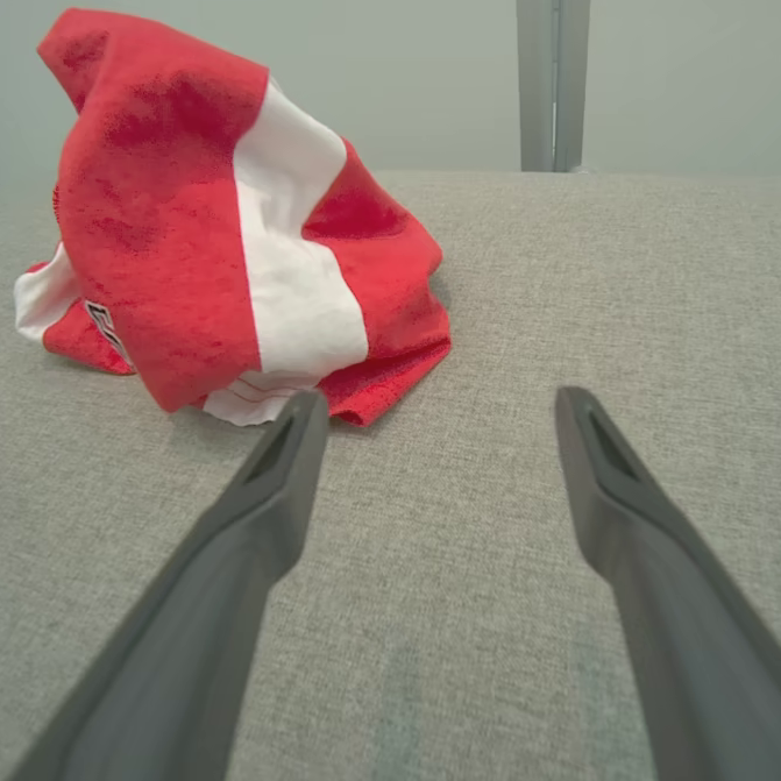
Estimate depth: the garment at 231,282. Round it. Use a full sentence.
Relative to the camera, the garment at 231,282 sits at a depth of 7 in.
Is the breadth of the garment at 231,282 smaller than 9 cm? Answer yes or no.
no
